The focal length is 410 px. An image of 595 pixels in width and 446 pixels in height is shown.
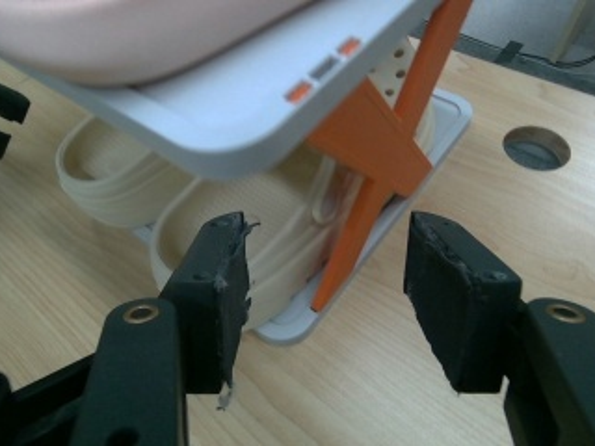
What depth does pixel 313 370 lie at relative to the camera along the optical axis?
0.244m

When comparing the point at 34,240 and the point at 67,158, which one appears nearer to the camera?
the point at 67,158

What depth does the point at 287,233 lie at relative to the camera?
21.9 cm

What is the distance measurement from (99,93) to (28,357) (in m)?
0.220

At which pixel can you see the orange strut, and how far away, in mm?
[372, 175], 202 mm

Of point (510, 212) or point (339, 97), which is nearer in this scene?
point (339, 97)

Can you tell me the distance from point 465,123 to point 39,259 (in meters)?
0.354

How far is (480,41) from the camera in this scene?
1.450 meters

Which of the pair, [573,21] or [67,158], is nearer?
[67,158]

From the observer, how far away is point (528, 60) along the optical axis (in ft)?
4.498

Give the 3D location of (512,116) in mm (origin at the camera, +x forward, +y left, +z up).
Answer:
(346, -184, 92)

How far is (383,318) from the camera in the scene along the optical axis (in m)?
0.257

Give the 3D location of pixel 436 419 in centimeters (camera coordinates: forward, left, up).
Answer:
(22.3, -7.7, -10.9)

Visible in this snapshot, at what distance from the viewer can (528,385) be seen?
6.8 centimetres

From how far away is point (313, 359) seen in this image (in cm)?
24.7

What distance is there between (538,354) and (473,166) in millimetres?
284

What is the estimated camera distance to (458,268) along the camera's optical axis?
76 mm

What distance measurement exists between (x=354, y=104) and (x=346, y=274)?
0.411ft
